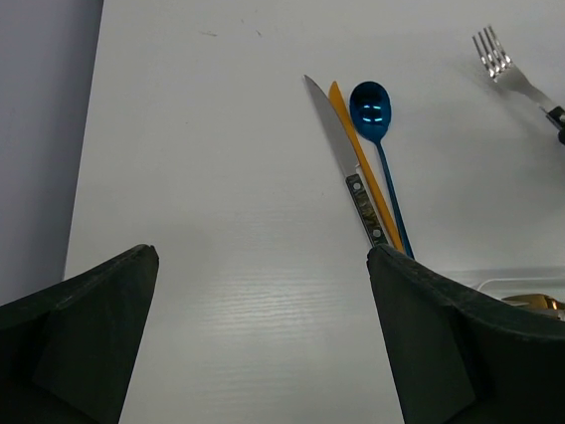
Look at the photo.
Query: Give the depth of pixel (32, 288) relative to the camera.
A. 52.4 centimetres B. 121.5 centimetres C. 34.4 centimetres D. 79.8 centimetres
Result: C. 34.4 centimetres
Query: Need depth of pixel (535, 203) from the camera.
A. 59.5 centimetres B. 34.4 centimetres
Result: B. 34.4 centimetres
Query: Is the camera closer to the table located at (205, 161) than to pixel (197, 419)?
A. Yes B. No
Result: B. No
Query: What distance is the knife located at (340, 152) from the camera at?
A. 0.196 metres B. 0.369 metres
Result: B. 0.369 metres
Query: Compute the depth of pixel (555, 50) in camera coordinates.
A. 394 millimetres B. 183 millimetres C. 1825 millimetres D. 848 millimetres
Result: A. 394 millimetres
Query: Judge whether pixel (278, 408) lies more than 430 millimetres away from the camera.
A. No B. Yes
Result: A. No
